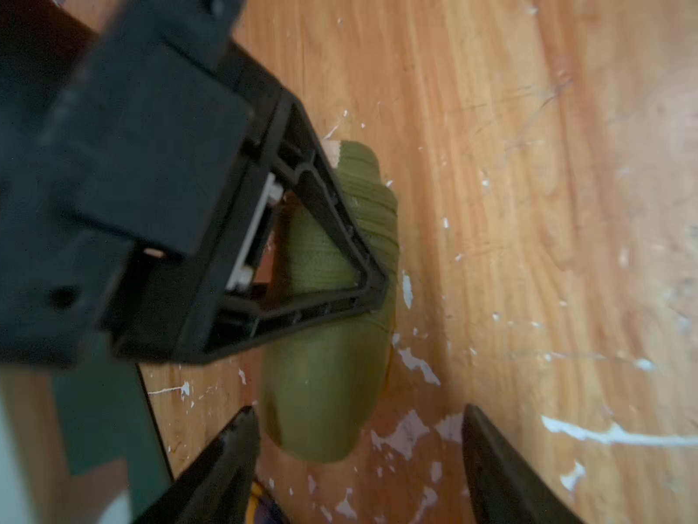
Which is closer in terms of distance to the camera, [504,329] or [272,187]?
[272,187]

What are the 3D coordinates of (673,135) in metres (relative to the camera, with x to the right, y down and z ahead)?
(0.105, -0.038, 0.090)

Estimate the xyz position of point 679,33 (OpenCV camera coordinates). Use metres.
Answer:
(0.107, -0.069, 0.089)

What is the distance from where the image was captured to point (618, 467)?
0.322 ft

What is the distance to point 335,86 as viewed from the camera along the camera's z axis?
0.548 ft

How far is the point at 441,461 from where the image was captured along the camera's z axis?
0.430ft

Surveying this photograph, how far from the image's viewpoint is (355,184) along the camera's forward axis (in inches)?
4.24

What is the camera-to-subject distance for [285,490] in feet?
0.603

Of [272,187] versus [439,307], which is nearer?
[272,187]

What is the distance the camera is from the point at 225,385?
0.720 feet

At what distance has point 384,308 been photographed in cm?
11.8

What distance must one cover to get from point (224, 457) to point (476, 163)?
130 mm

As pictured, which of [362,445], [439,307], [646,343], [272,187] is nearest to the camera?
[272,187]

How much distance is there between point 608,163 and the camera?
0.099 meters

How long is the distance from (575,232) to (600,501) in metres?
0.087

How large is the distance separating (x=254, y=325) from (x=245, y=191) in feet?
0.107

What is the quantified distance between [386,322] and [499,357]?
0.155 feet

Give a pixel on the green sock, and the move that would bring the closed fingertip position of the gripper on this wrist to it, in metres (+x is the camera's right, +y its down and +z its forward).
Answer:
[329,363], offset (-0.008, -0.014, 0.011)
